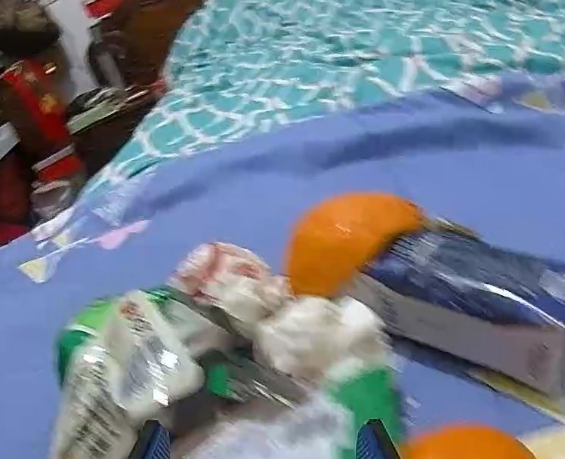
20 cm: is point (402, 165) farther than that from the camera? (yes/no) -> Yes
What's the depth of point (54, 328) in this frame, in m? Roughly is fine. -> Roughly 0.36 m.
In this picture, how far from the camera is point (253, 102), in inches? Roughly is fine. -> Its depth is about 36 in.
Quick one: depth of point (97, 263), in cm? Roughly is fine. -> The camera is 44 cm from point (97, 263).
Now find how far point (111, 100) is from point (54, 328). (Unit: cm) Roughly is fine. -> I get 182 cm.
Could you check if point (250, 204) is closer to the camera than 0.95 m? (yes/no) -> Yes
